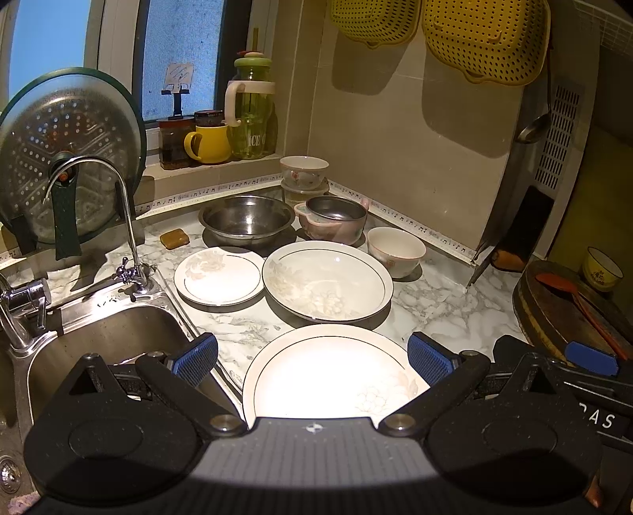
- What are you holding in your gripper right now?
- Nothing, the gripper is empty.
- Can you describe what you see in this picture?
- A kitchen corner with white plates, bowls and a metal bowl on a marble-patterned counter beside a sink, with yellow baskets hanging on the wall and black gripper jaws in front.
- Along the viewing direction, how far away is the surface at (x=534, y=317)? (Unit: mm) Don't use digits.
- four hundred eleven millimetres
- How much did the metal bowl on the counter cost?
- Can't tell from the photo.
